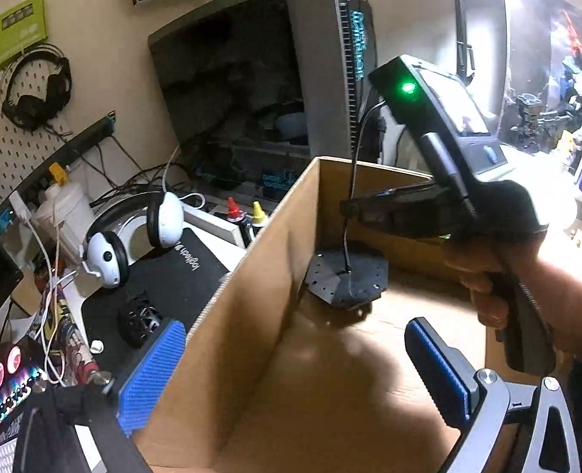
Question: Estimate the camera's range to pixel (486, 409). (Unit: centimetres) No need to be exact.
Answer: 5 cm

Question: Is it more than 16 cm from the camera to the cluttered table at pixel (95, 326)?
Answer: Yes

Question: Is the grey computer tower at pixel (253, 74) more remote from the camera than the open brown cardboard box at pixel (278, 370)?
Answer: Yes

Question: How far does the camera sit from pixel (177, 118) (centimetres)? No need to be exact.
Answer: 60 cm

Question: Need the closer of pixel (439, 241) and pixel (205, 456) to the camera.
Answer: Pixel (205, 456)

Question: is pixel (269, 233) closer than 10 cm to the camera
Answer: No

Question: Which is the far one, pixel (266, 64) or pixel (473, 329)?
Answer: Pixel (266, 64)

